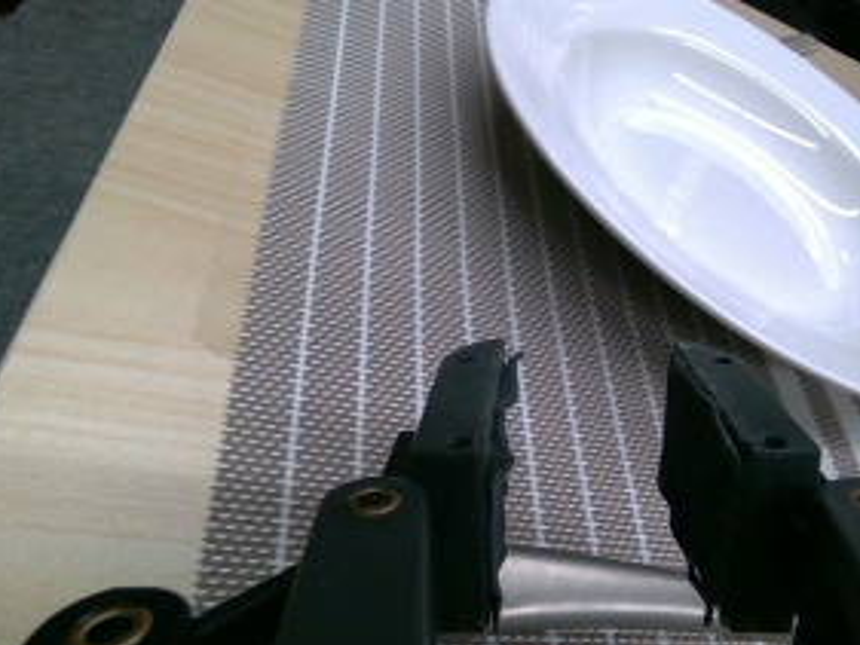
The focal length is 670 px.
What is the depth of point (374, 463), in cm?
13.3
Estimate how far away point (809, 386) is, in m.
0.214
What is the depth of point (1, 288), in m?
0.762
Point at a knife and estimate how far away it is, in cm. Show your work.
Position in the image: (595, 591)
Endpoints: (601, 559), (602, 626)
Size in the image = √((602 - 601)² + (626 - 559)²) = 67 px
True size ≈ 1.3 cm
Distance = focal length × true size / size in the image = 670 × 1.3 / 67 = 13.0 cm
